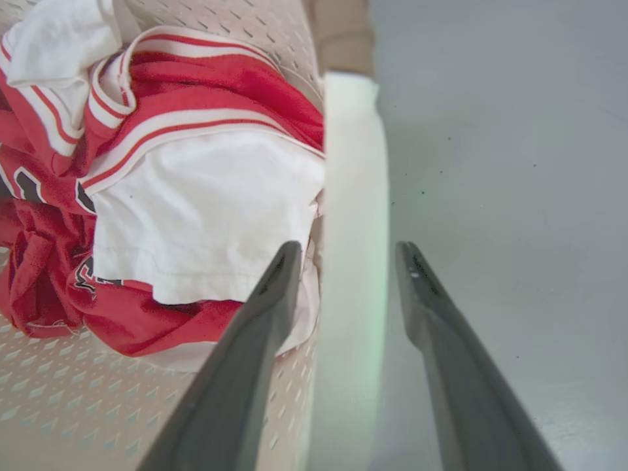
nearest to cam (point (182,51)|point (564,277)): Point (182,51)
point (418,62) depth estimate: 20.0 cm
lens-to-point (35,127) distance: 19.0 cm
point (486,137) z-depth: 20.3 cm
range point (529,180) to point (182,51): 22.8 cm
